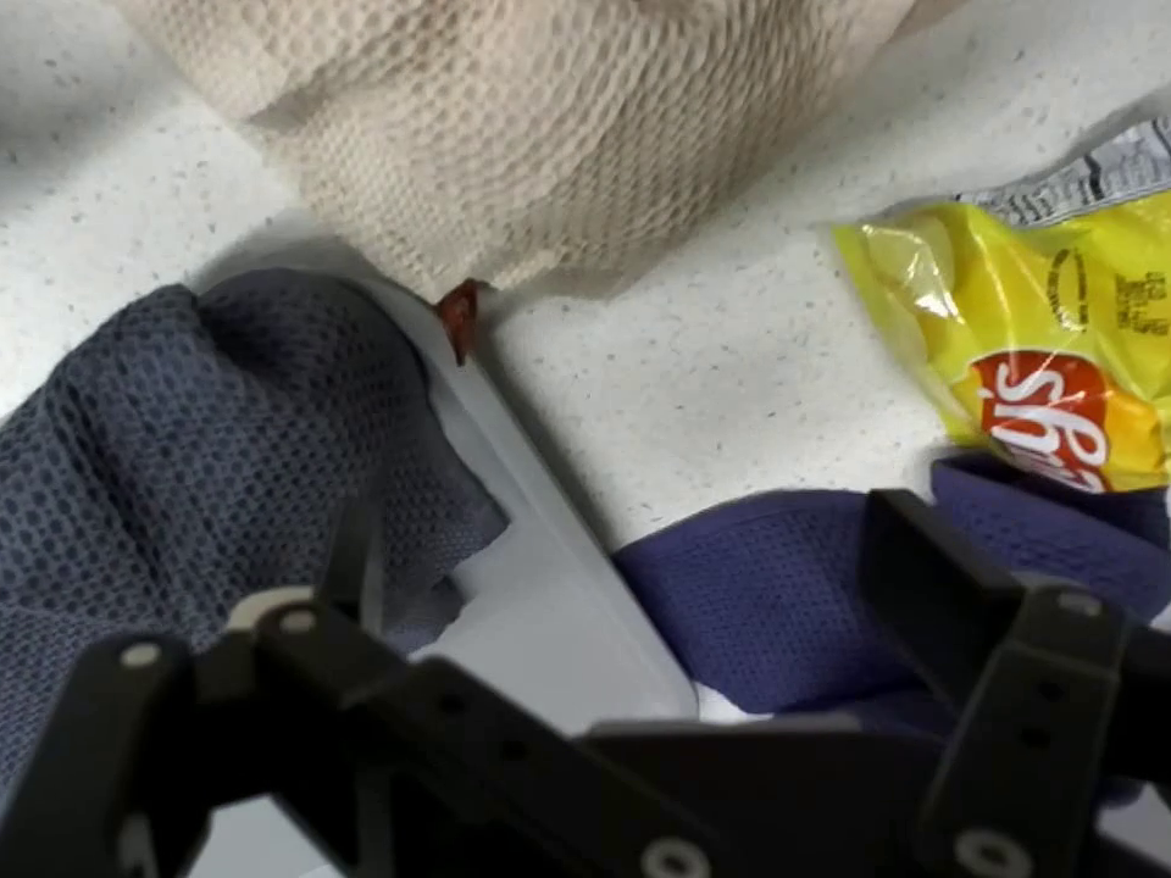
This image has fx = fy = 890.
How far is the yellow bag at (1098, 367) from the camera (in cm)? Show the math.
Real size ≈ 9.3 cm
Edge pixels: (1034, 179), (1139, 487)
Size in the image = sqrt((1139 - 1034)^2 + (487 - 179)^2) = 325 px
Distance = focal length * real size / size in the image = 890 * 9.3 / 325 = 25.5 cm
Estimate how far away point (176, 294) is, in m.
0.221
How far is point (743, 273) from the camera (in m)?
0.287
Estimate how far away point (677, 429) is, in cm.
32.0
